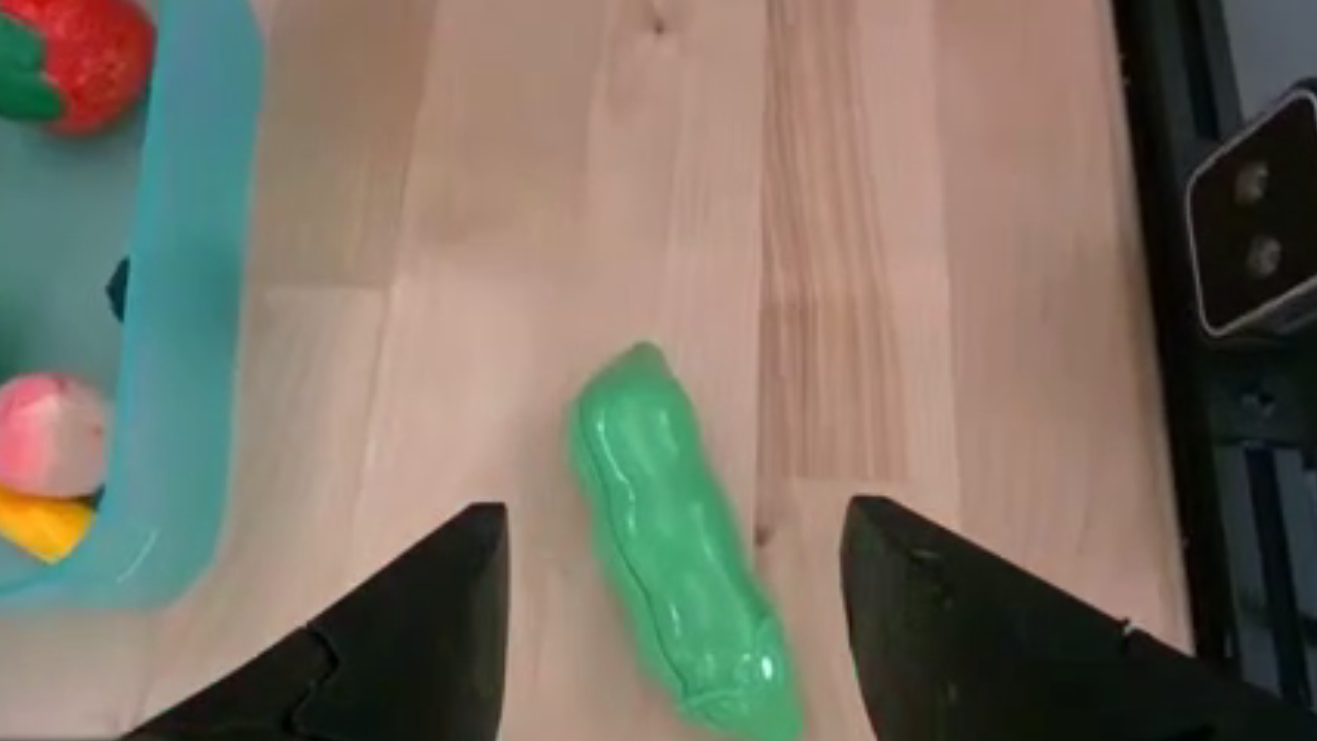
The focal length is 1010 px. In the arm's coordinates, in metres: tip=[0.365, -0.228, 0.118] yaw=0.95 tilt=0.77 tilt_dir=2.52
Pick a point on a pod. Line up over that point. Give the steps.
Pod: pixel (683, 550)
Where the gripper would land: (616, 691)
Gap right in the image ~ 0.012 m
Gap up in the image ~ 0.023 m
Image right, in the arm's axes = (cos(yaw), sin(yaw)) = (cos(0.95), sin(0.95)) = (0.582, 0.813)
Image up, in the arm's axes = (-sin(yaw), cos(yaw)) = (-0.813, 0.582)
Move = gap right * image right + gap up * image up = 0.012 * (0.582, 0.813) + 0.023 * (-0.813, 0.582) = (-0.012, 0.023) m
Goal = tip + move = (0.365, -0.228) + (-0.012, 0.023) = (0.353, -0.205) m
Length of the move = sqrt((-0.012)**2 + 0.023**2) = 0.026 m
Already lined up (within 0.02 m)? 0.026 >= 0.02, so no
